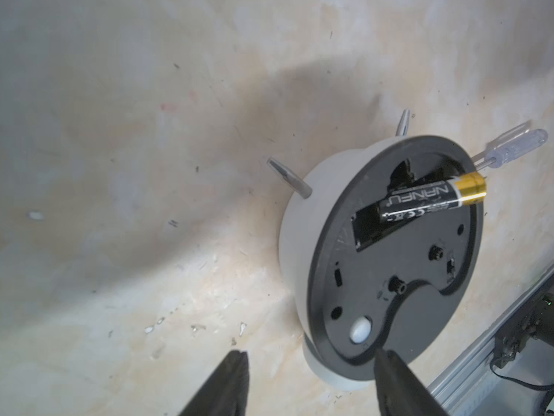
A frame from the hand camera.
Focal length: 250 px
Prompt: So how much further back is the point at (533, 378) than the point at (170, 232), then? I need it in centimeters.
Response: 27.1

Prompt: Let me check the distance from the point at (533, 378) to the battery at (436, 200). I need it in centimeters.
Response: 57.4

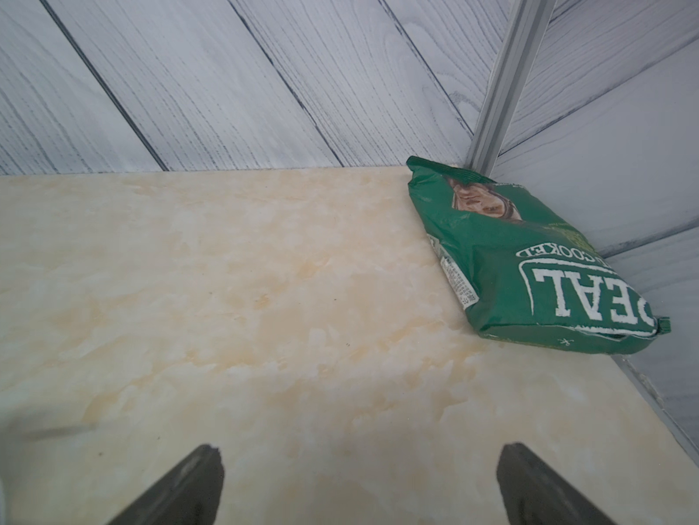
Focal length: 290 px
Prompt: Let me check the distance from the point at (59, 486) to the green snack bag at (535, 272). I need it in centimeters.
Response: 29.2

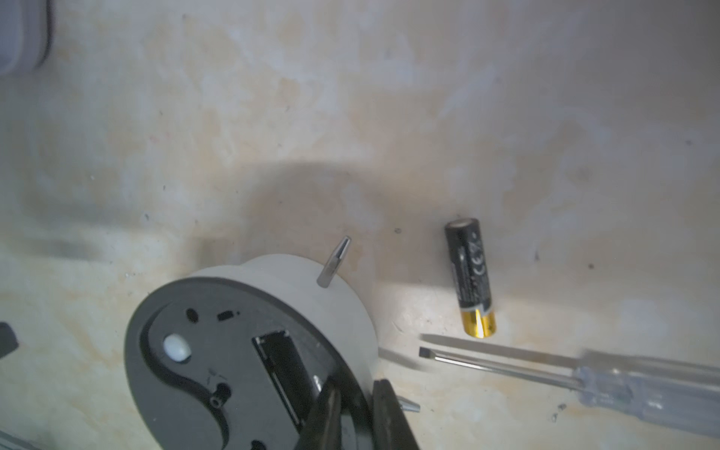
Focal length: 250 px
Prompt: Let me check the distance from the point at (508, 190) to the battery at (471, 272). I need it in centimeters.
Response: 3.5

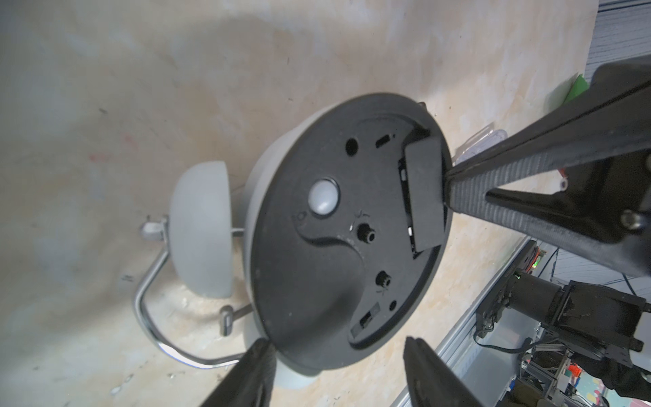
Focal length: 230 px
Prompt: Let me check the distance from the point at (490, 96) to the rectangular black cover at (422, 197). I need it in centimeters.
Response: 18.9

